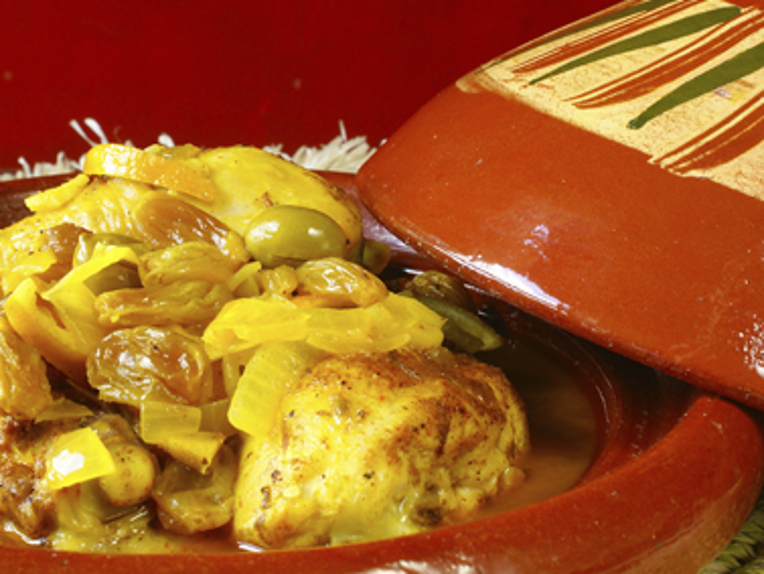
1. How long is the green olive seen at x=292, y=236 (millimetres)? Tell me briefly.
I make the green olive seen at x=292, y=236 about 24 millimeters.
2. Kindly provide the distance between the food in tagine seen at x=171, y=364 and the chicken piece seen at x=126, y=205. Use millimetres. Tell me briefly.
I'd say 76 millimeters.
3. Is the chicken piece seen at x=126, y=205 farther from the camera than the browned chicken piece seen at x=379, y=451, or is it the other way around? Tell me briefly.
That would be the chicken piece.
